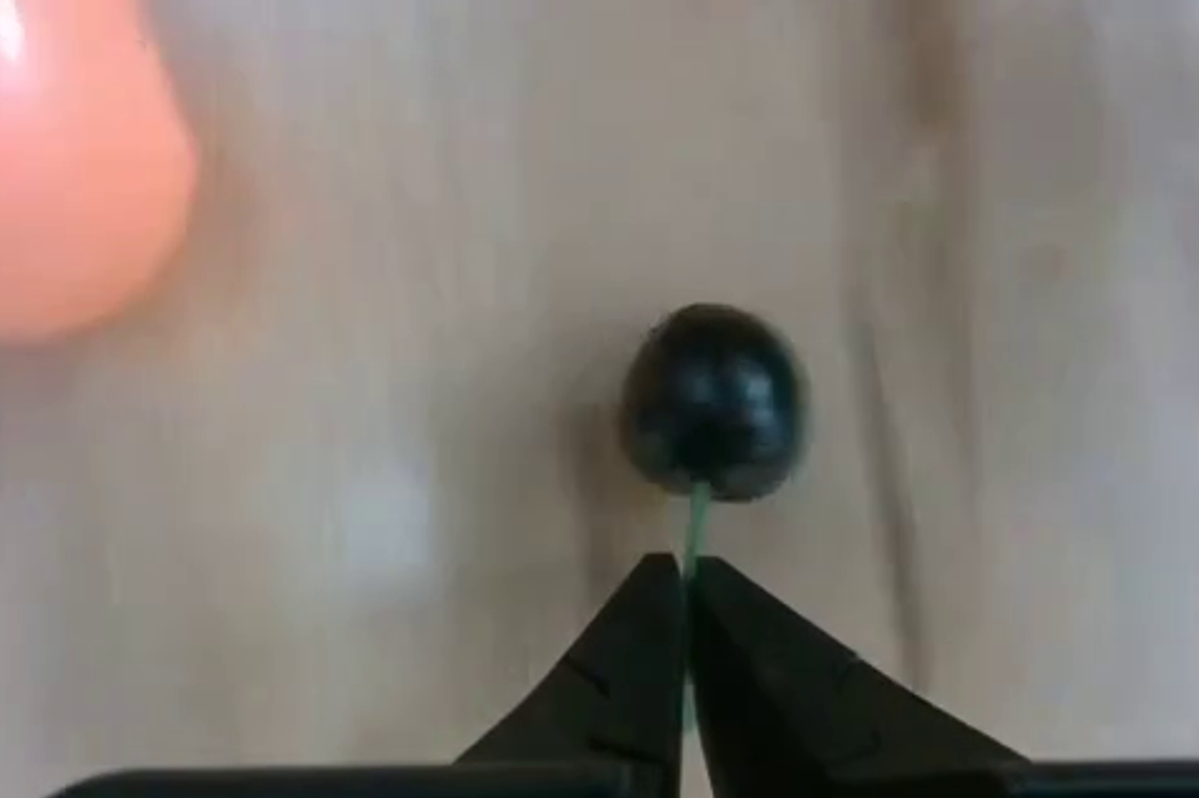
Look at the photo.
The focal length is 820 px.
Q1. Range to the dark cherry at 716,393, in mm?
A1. About 104 millimetres.

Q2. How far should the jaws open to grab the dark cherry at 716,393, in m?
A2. About 0.024 metres.

